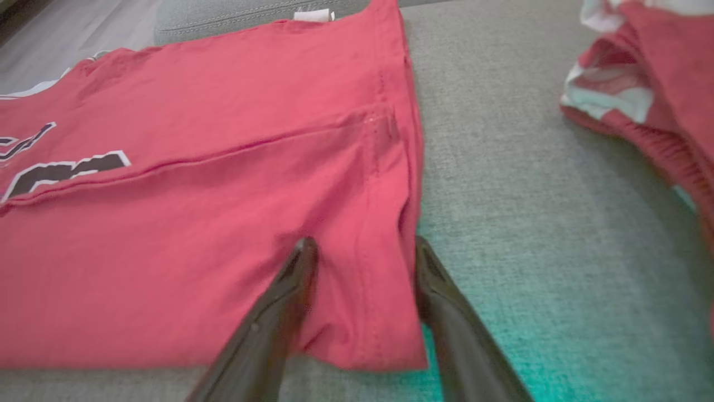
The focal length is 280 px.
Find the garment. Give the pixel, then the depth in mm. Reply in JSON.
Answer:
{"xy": [196, 224], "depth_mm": 125}

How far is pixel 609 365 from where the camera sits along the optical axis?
0.252ft

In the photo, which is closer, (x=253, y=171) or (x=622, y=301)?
(x=622, y=301)

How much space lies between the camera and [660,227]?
0.09 metres

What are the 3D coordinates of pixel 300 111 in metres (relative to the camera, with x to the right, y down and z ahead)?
(-0.031, -0.061, 0.150)

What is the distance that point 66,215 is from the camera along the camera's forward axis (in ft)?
0.46

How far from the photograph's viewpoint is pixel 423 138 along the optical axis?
0.12 m

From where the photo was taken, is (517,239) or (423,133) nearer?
(517,239)

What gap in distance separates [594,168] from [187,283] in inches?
6.64

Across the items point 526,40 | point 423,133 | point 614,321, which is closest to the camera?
point 614,321

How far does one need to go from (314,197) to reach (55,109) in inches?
9.53

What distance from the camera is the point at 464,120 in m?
0.13

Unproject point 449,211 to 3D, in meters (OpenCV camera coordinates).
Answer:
(0.035, -0.004, 0.105)

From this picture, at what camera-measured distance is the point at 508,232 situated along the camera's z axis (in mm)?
99

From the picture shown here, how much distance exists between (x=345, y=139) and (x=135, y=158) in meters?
0.12

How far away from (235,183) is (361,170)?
0.06 meters

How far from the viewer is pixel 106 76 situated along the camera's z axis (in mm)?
214

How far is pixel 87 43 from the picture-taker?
118.9cm
